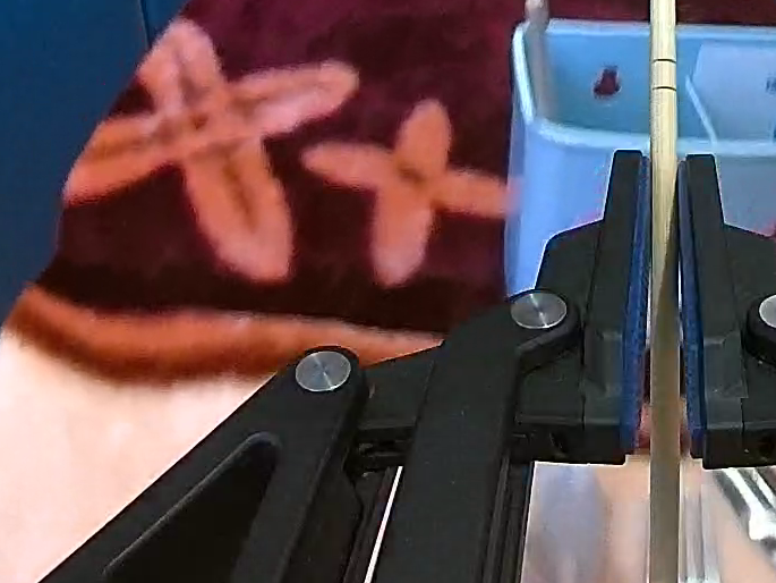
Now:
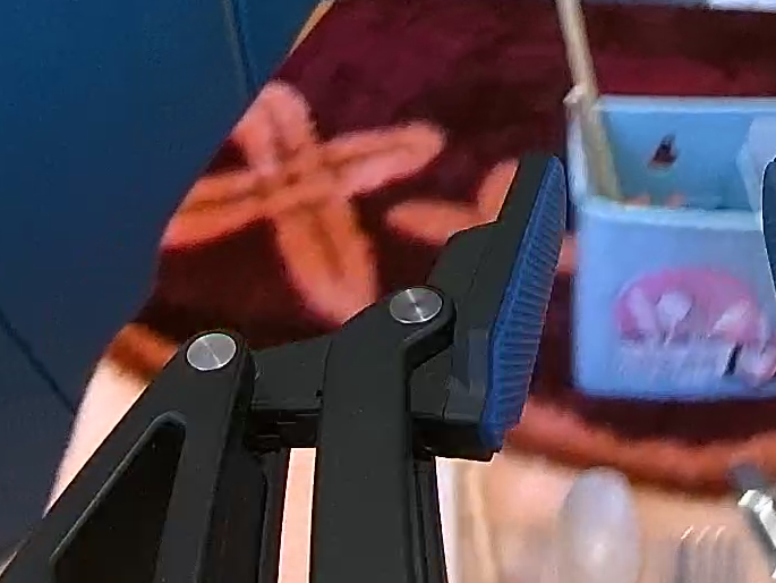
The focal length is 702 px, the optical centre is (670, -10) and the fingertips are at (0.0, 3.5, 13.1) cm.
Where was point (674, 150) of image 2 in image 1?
[617, 81]
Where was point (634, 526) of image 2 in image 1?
[596, 487]
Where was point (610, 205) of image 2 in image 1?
[561, 129]
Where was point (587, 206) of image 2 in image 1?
[538, 130]
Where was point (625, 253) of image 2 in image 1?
[574, 174]
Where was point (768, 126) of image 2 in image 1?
[717, 54]
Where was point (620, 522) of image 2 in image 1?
[581, 484]
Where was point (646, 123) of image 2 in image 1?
[591, 49]
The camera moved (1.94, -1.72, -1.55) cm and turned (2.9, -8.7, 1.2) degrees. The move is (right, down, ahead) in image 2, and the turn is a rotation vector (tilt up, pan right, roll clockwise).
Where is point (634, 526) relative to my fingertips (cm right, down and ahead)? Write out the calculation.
In image 1: (596, 487)
Lens distortion: significant, but it mostly cancels in the depth
Corrected for the turn = (596, 487) rotated by (-2.9, 8.7, -1.2) degrees = (713, 541)
Shift in x = 713 - 634 = 79 px
Pixels from centre = 713 - 670 = 43 px
Depth = (focal length · move right - pixels from centre · move ahead) / shift = (702 · 1.94 - 43 · (-1.55)) / 79 = (1361.88 - (-66.65)) / 79 = 1428.53 / 79 = 18.1 cm
Right of the camera ≈ -1.2 cm
Down from the camera ≈ 17.6 cm
Offset = (right, down, depth) - fingertips = (-1.2, 17.6, 18.1) - (0.0, 3.5, 13.1) = (-1.2, 14.1, 5.0) cm
Between the fingers? no
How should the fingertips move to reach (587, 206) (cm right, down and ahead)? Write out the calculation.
In image 1: (538, 130)
Lens distortion: small
Corrected for the turn = (538, 130) rotated by (-2.9, 8.7, -1.2) degrees = (649, 166)
Shift in x = 649 - 587 = 62 px
Pixels from centre = 649 - 670 = -21 px
Depth = (focal length · move right - pixels from centre · move ahead) / shift = (702 · 1.94 - (-21) · (-1.55)) / 62 = (1361.88 - 32.55) / 62 = 1329.33 / 62 = 21.4 cm
Right of the camera ≈ -2.7 cm
Down from the camera ≈ 6.9 cm
Offset = (right, down, depth) - fingertips = (-2.7, 6.9, 21.4) - (0.0, 3.5, 13.1) = (-2.7, 3.4, 8.3) cm
Between the fingers? no
